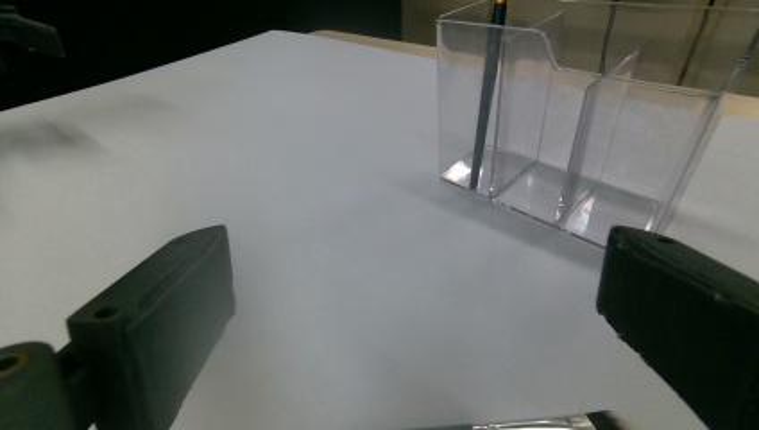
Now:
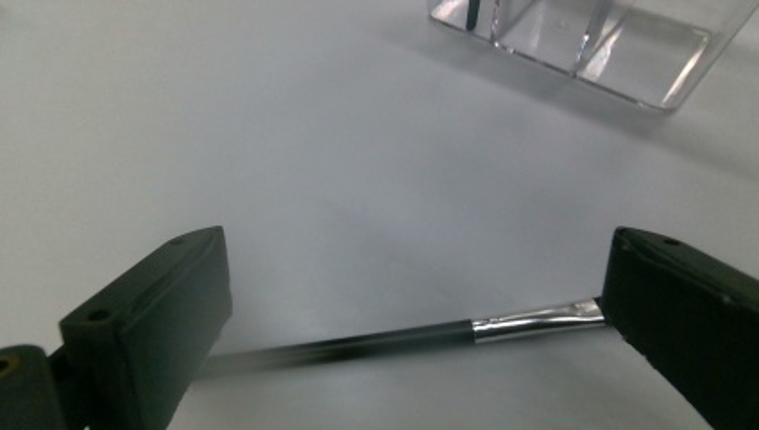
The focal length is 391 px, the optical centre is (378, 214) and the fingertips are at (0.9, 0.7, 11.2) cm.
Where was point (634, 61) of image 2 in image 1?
[607, 221]
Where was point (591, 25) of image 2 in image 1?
[565, 191]
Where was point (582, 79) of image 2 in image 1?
[565, 231]
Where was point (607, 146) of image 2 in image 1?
[590, 284]
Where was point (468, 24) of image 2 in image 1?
[471, 184]
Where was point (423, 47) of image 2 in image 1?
[433, 198]
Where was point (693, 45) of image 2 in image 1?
[648, 212]
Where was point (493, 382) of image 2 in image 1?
out of view
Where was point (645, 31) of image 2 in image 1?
[611, 200]
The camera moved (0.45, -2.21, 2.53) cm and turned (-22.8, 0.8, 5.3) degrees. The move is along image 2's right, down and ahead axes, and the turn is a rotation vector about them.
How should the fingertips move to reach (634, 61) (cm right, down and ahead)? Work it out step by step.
Same point in image 1: (607, 221)
Lens distortion: small
With the camera's turn undone = (607, 221) rotated by (22.8, -0.8, -5.3) degrees = (611, 35)
Parallax in y = 35 − 61 = -26 px
Pixels from centre = 35 − 214 = -179 px
Depth = (focal length × move down − pixels from centre × move ahead) ÷ parallax = (391 × (-2.21) − (-179) × 2.53) ÷ (-26) = (-864.11 − (-452.87)) ÷ (-26) = -411.24 ÷ (-26) = 15.8 cm
Right of the camera ≈ 10.5 cm
Down from the camera ≈ -6.2 cm
From the fingertips = (right, down, depth) − fingertips = (10.5, -6.2, 15.8) − (0.9, 0.7, 11.2) = (9.6, -6.9, 4.6) cm
Between the fingers? no
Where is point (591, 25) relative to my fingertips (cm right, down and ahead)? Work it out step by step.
Same point in image 1: (565, 191)
Lens distortion: small, but the shift is too small to rely on once the turn is undone
Estimated depth ≈ 14.8 cm
Right of the camera = (x − centre x) × depth ÷ focal length = (591 − 378) × 14.8 ÷ 391 = 8.1 cm
Down from the camera = (y − centre y) × depth ÷ focal length = (25 − 214) × 14.8 ÷ 391 = -7.2 cm
From the fingertips = (right, down, depth) − fingertips = (8.1, -7.2, 14.8) − (0.9, 0.7, 11.2) = (7.2, -7.9, 3.6) cm
Between the fingers? no
